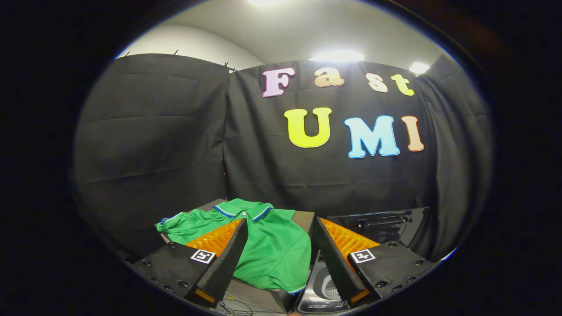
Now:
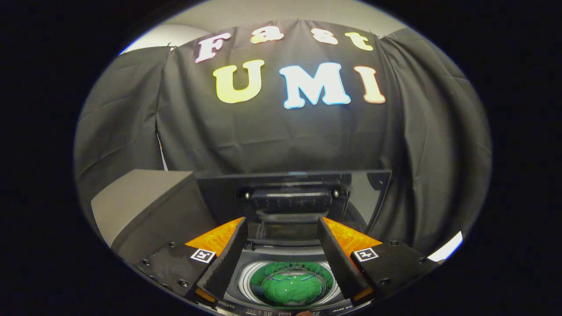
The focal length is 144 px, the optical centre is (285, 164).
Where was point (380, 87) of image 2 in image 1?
[420, 135]
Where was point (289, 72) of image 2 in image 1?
[353, 123]
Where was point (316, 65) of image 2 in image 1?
[374, 118]
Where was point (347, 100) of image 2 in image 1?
[397, 152]
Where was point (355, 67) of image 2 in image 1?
[403, 118]
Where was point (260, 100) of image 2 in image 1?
[328, 148]
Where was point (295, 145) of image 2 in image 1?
[355, 188]
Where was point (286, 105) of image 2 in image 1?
[350, 155]
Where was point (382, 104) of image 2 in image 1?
[421, 151]
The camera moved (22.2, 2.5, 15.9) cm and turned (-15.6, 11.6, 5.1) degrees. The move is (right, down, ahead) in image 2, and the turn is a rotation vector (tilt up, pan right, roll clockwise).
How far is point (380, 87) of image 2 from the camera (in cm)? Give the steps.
Match in image 1: (420, 135)
Lens distortion: too large to triangulate
Estimated depth ≈ 59.7 cm
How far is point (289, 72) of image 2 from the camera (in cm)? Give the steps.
Match in image 1: (353, 123)
Lens distortion: too large to triangulate
Estimated depth ≈ 63.7 cm
